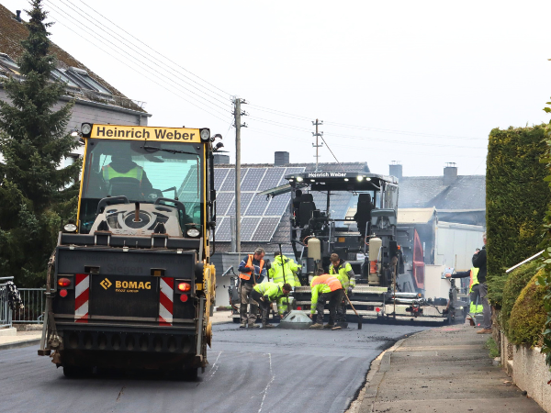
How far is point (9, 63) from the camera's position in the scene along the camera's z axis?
29.6m

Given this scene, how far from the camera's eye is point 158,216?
10.2 meters

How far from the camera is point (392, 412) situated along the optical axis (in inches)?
305

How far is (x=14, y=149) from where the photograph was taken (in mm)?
20817

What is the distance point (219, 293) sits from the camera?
33.5m

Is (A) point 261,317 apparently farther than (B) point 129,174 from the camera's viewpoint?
Yes

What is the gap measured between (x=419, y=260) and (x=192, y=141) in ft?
52.1

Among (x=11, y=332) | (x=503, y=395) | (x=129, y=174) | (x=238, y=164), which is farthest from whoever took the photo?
(x=238, y=164)

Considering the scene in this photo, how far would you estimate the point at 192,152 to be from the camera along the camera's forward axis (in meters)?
10.6

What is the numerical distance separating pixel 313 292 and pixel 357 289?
1.91 m

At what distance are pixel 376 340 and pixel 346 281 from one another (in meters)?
3.38

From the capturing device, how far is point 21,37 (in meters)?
33.5

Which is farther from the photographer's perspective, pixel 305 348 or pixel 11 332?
pixel 11 332

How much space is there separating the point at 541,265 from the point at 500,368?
166 inches

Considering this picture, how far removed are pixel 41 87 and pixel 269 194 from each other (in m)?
6.30

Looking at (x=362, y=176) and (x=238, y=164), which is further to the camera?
(x=238, y=164)

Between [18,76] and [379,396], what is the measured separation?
73.8 feet

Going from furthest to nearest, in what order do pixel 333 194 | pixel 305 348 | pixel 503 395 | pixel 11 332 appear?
pixel 333 194
pixel 11 332
pixel 305 348
pixel 503 395

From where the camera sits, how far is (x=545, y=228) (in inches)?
266

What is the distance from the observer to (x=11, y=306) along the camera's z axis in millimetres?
18539

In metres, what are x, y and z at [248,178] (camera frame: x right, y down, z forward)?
(-1.24, -1.28, 38.40)

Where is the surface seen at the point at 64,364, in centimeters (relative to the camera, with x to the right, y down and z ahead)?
(-245, 184, 982)

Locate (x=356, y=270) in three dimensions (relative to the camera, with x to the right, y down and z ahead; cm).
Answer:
(208, 164, 2137)
